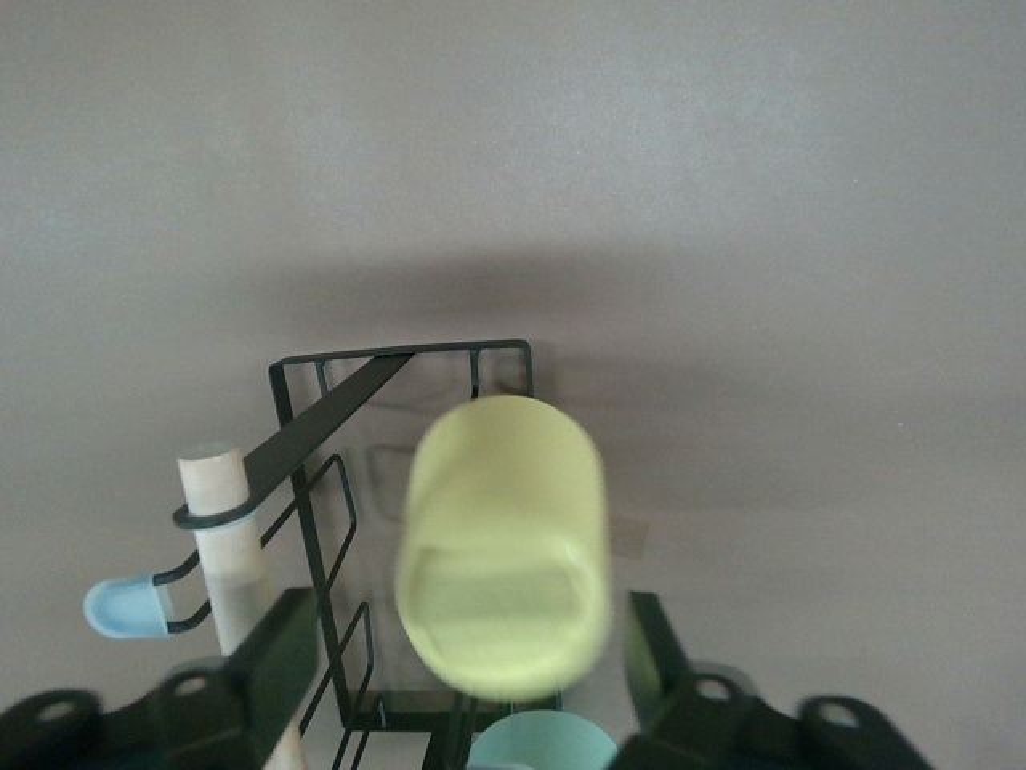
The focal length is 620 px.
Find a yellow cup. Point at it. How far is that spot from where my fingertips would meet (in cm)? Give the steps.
Where the fingertips would meet: pixel (476, 613), depth ≈ 16.4 cm
Yellow cup: pixel (505, 547), depth ≈ 17.7 cm
Ahead = object depth − fingertip depth = 17.7 − 16.4 = 1.3 cm
Right of the fingertips ≈ 0.8 cm
Down from the fingertips ≈ -1.4 cm
Straight-line distance = √(ahead² + right² + down²) = √(1.3² + 0.8² + (-1.4)²) = 2.1 cm
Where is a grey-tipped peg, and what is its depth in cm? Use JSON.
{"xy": [234, 565], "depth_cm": 14.9}
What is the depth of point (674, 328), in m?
0.298
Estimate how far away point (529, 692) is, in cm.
17.9
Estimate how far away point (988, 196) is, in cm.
27.0
